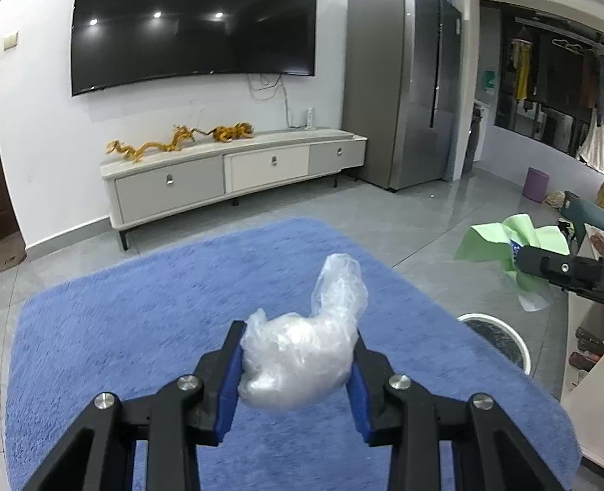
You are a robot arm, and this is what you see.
Q: Out of the point at column 245, row 24 and the point at column 522, row 387, which one is the farther away?
A: the point at column 522, row 387
B: the point at column 245, row 24
A: B: the point at column 245, row 24
Q: In this image, is the point at column 481, row 59 over 5 m away from the camera?
A: Yes
B: No
A: B: No
Q: From the camera, how far is the point at column 221, row 183?
A: 1.5 m
B: 2.6 m
A: A: 1.5 m
